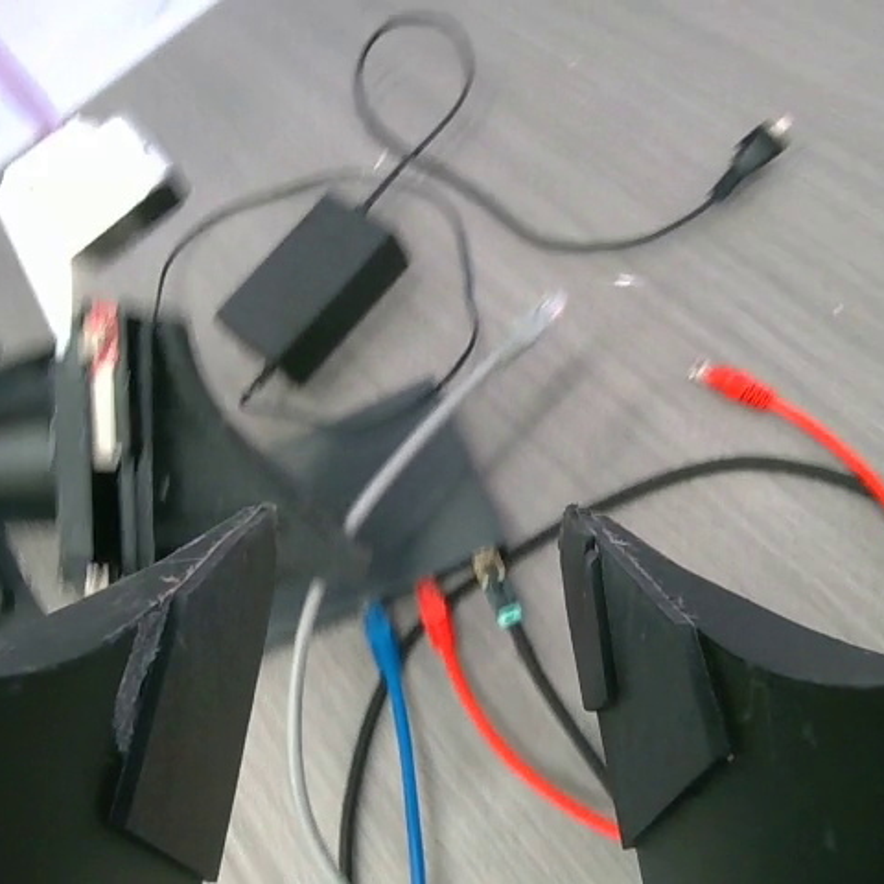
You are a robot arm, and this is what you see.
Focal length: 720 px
Query: If my eyes are on the black adapter brick at (339, 258) and I'm where the camera is, should I glance right or left to spot the red plug at (732, 382)?
Result: right
Query: Swiping on a touchscreen showing this image from the red plug at (732, 382) straight over to the black adapter brick at (339, 258), would the swipe go left or right?
Result: left
Query: For the black plug at (765, 142) to come late in a sideways sweep across the picture, which side should the sweep start on, left or right?
Result: left
